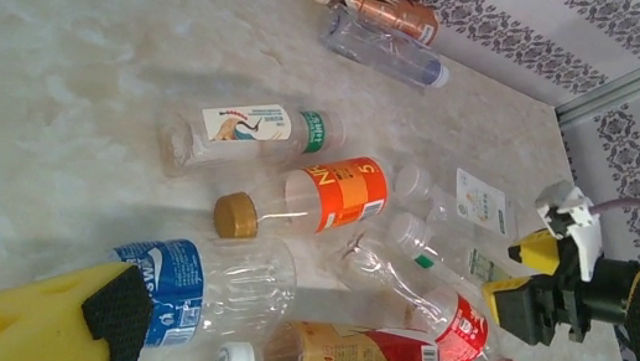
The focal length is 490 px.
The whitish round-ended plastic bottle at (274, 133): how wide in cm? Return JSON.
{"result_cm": 4.4}
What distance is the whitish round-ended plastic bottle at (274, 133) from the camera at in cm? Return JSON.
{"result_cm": 40.4}
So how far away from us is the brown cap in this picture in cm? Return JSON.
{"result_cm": 37.1}
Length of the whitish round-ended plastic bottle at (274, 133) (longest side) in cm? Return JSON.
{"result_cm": 16.0}
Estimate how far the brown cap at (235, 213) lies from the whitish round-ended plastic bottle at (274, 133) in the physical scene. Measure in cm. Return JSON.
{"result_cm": 7.2}
